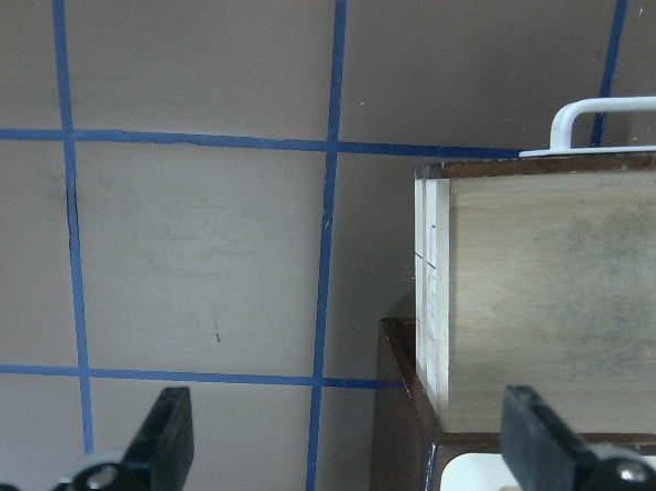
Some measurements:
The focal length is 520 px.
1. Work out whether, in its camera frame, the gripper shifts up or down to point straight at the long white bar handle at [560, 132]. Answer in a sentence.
For the fingers to point right at the long white bar handle at [560, 132], the wrist-cam view says move up.
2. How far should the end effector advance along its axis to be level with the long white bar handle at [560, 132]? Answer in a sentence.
The approach-axis offset between the TCP and the long white bar handle at [560, 132] is 7.4 inches.
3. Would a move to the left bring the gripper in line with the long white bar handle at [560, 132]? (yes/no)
no
